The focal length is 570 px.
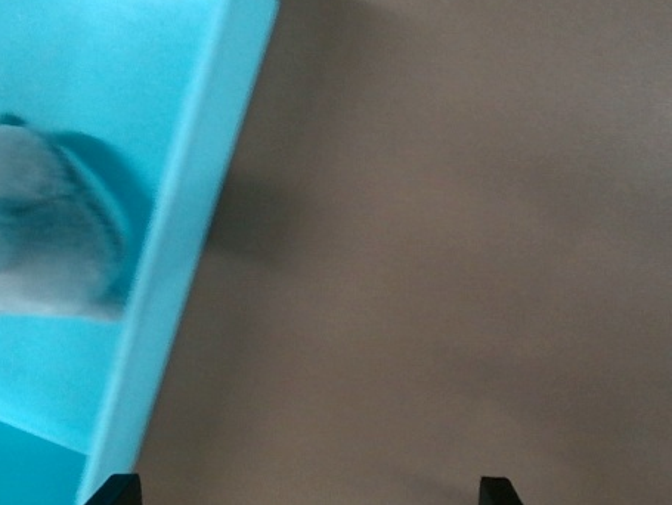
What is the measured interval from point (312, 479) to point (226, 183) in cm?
19.0

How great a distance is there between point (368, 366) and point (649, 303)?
151 mm

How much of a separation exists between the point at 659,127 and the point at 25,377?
0.378 metres

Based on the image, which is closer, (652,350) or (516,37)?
(516,37)

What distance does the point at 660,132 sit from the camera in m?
0.264

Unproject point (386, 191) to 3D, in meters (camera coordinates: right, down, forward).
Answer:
(0.025, -0.030, 0.288)

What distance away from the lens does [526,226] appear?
285 mm

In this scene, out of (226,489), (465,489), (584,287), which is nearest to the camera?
(584,287)

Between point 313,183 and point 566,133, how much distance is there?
0.123 meters

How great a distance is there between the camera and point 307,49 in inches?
10.66

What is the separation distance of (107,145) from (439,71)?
0.170 metres

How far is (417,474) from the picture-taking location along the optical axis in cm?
34.1

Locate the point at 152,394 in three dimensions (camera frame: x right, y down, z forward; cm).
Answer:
(-10.8, 8.4, 33.4)

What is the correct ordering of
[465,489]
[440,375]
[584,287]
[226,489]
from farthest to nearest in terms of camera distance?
[226,489]
[465,489]
[440,375]
[584,287]

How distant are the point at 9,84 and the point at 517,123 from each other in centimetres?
25.1

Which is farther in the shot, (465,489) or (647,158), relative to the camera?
(465,489)

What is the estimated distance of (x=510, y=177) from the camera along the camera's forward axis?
0.278 m

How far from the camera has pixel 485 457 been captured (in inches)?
13.01

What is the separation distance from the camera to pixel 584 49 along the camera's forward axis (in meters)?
0.257

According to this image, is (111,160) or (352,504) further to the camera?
(352,504)

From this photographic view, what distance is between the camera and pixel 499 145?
0.274 metres

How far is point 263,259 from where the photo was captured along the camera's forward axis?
307 mm

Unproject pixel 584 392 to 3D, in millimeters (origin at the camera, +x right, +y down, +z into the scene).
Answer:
(138, 77, 310)
